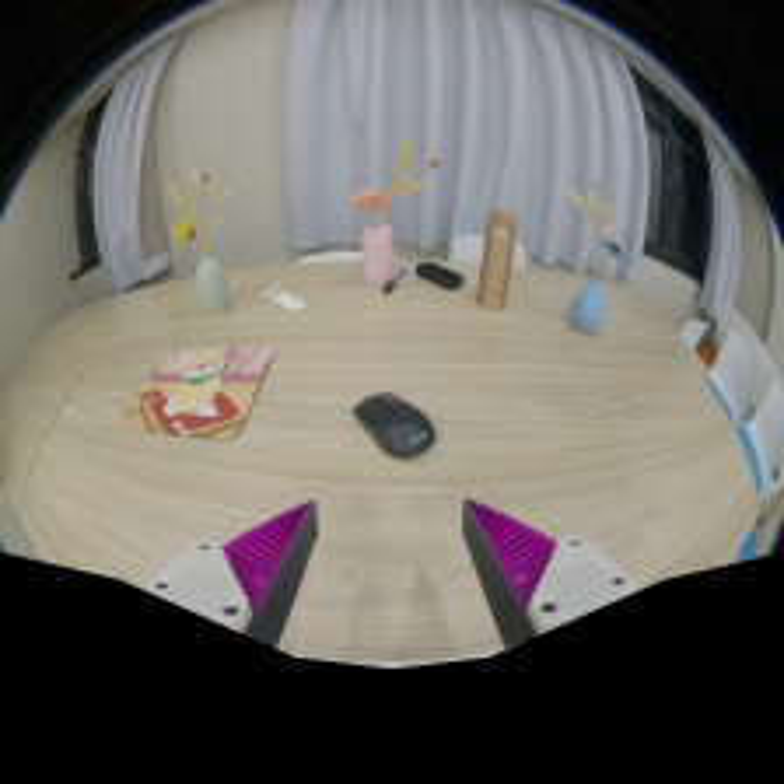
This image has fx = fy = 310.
> Tell which is farther away: the brown cylinder or the small dark mouse.
the brown cylinder
> Test: the small dark mouse width greater than 0.08 m? (Y/N)
N
